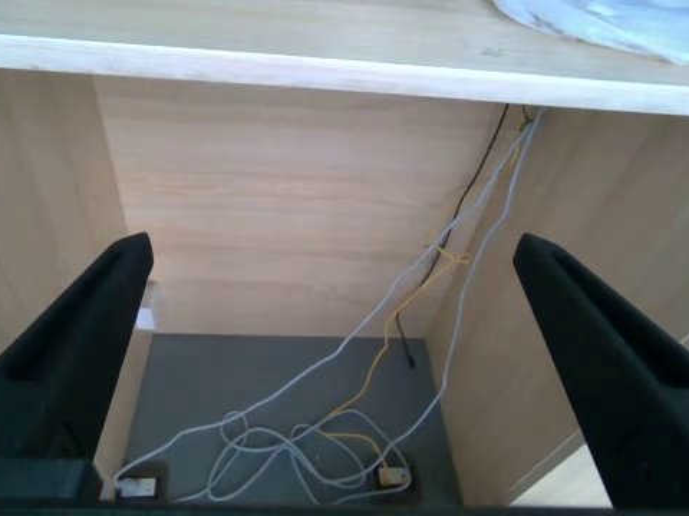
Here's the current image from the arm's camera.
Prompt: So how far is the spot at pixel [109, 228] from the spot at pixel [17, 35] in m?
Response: 0.617

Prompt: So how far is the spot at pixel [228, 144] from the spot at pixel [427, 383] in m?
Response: 0.744

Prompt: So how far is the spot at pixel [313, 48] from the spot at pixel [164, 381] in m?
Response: 0.971

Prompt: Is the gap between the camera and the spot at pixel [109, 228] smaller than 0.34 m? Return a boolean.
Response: false

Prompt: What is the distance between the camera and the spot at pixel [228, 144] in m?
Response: 0.802

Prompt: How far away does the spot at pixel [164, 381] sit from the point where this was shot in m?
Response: 1.056

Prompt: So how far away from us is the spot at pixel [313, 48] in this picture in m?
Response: 0.273

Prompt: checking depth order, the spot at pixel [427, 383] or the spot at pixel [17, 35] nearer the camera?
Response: spot at pixel [17, 35]

